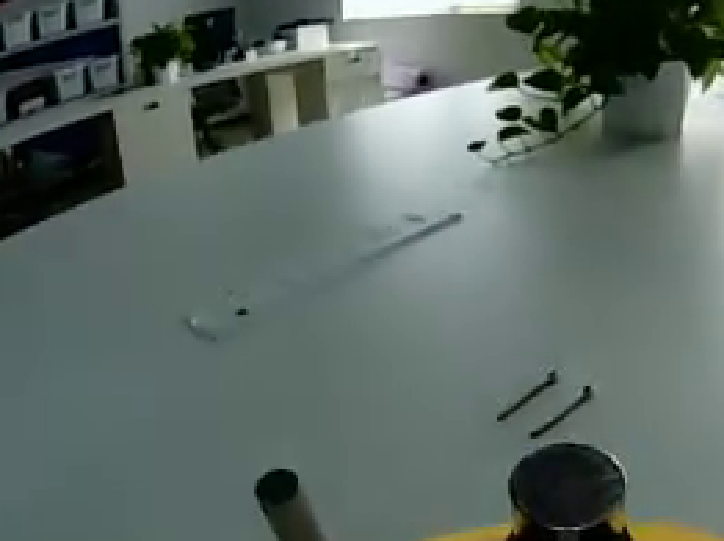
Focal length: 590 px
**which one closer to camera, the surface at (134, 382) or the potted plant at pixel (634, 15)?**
the surface at (134, 382)

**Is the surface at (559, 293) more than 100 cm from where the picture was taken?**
no

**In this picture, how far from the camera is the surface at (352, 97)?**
332.1 cm

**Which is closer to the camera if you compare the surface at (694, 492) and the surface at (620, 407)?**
the surface at (694, 492)

